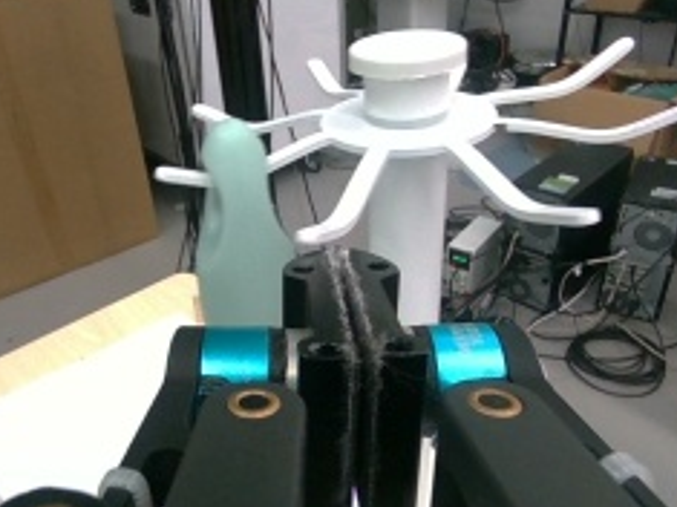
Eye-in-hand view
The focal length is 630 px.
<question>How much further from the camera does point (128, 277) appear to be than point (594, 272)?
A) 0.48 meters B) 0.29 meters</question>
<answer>B</answer>
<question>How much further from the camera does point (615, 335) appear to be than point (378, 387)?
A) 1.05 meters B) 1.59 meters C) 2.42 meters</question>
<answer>B</answer>
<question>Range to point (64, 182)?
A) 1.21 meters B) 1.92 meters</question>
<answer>B</answer>
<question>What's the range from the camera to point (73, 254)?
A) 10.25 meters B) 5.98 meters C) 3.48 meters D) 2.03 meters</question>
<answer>D</answer>
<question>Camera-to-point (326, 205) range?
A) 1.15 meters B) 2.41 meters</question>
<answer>B</answer>
